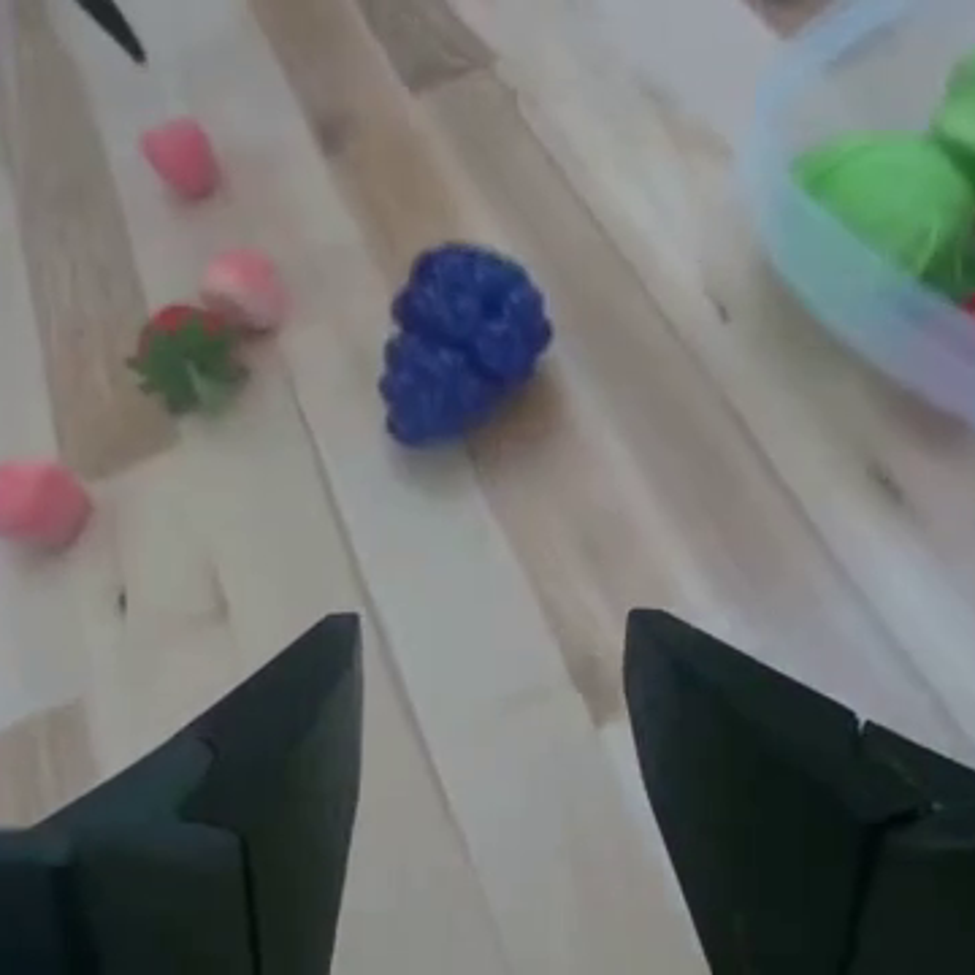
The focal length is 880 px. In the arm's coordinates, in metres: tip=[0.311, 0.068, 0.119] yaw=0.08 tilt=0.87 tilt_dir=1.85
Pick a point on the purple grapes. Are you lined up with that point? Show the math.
Purple grapes: at (464, 337)
Where the gripper would land if lowered straight down: (572, 805)
Gap right in the image ≈ -0.017 m
Gap up in the image ≈ 0.123 m
Image right, in the arm's axes = (cos(yaw), sin(yaw)) = (cos(0.08), sin(0.08)) = (0.997, 0.080)
Image up, in the arm's axes = (-sin(yaw), cos(yaw)) = (-0.080, 0.997)
Move = gap right × image right + gap up × image up = -0.017 × (0.997, 0.080) + 0.123 × (-0.080, 0.997) = (-0.027, 0.121) m
Target = tip + move = (0.311, 0.068) + (-0.027, 0.121) = (0.284, 0.189) m
Distance to move = √((-0.027)² + 0.121²) = 0.124 m
Lined up (within 0.02 m)? 0.124 ≥ 0.02, so no
